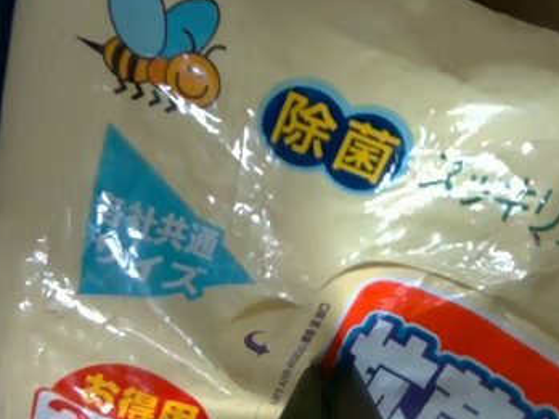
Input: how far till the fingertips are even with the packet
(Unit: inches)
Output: 0.6 inches
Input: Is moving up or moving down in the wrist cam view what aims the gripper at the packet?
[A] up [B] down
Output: [A]
